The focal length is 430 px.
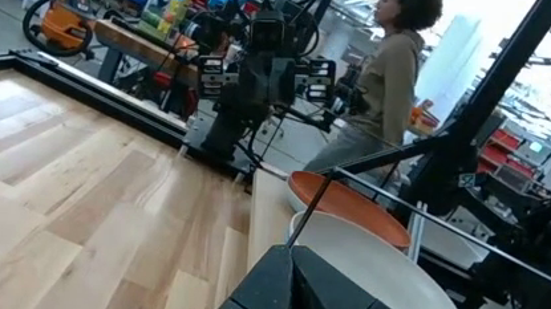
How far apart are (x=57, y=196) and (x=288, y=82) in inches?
12.14

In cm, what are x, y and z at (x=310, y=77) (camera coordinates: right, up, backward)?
(4.5, 10.3, -59.3)

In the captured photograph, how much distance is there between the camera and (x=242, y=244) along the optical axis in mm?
538

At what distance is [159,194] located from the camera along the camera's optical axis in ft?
1.81

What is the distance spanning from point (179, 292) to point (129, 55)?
1.47 meters

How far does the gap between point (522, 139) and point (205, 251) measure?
455.2 centimetres

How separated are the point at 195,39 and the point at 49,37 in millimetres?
3039

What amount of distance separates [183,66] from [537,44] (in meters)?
1.26

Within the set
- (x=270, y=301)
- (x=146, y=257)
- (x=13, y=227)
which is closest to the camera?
(x=270, y=301)

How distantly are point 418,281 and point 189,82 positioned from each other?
138.0cm

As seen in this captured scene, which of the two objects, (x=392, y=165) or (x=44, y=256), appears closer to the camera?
(x=44, y=256)

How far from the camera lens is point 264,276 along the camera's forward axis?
8.3cm

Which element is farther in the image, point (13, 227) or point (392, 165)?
point (392, 165)

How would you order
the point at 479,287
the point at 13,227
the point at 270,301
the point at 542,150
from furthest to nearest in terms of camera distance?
1. the point at 542,150
2. the point at 479,287
3. the point at 13,227
4. the point at 270,301

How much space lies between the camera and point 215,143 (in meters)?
0.75

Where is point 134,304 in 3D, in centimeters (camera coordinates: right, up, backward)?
(-11.9, -12.6, -34.6)

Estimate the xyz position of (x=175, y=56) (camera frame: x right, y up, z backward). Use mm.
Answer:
(-396, 385, -1716)

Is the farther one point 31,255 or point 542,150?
point 542,150

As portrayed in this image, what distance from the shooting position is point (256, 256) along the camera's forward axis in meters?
0.50

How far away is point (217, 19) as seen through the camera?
174.8 centimetres

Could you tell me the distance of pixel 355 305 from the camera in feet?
0.23

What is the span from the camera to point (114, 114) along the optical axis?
728 mm

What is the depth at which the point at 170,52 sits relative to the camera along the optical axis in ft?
5.70
